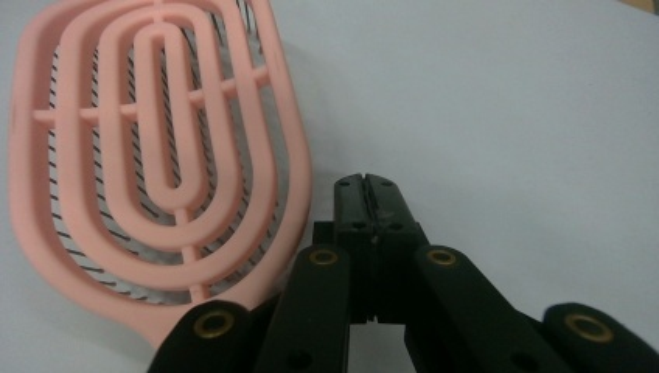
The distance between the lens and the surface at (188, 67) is eighty-nine millimetres.
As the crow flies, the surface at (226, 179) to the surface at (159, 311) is thirty-five millimetres.
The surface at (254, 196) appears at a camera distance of ninety-three millimetres.
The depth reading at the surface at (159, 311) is seventy-one millimetres.
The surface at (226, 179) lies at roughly ninety-one millimetres from the camera.
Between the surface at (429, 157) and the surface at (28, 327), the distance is one hundred forty-seven millimetres.
